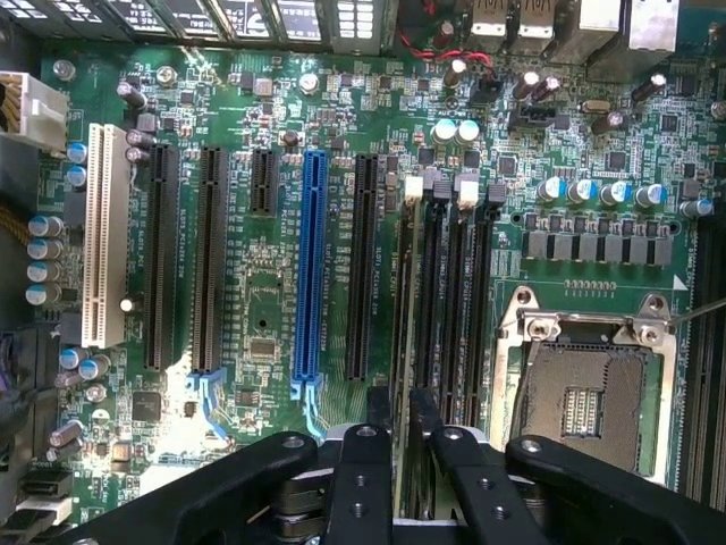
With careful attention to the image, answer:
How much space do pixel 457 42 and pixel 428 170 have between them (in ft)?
0.170

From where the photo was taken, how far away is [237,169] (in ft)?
0.592

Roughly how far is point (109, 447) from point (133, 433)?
12 millimetres

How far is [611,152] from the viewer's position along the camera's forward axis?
0.180 metres

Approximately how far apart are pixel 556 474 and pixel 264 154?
14.5cm

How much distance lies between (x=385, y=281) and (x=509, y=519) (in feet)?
0.379

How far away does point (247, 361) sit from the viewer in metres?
0.183

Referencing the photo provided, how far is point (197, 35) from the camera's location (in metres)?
0.173

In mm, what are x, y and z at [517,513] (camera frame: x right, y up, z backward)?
(27, -40, -76)

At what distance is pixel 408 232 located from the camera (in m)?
0.180

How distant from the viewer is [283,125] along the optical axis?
0.180 m

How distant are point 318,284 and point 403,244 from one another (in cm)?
3.8

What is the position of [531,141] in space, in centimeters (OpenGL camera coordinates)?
(6.9, 5.5, -18.0)

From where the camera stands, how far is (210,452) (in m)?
0.184

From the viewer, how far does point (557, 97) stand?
180 millimetres

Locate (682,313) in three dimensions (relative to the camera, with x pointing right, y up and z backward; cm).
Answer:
(13.3, -1.5, -18.3)

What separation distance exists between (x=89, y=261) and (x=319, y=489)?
0.417ft

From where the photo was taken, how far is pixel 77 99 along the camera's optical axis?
0.178 m
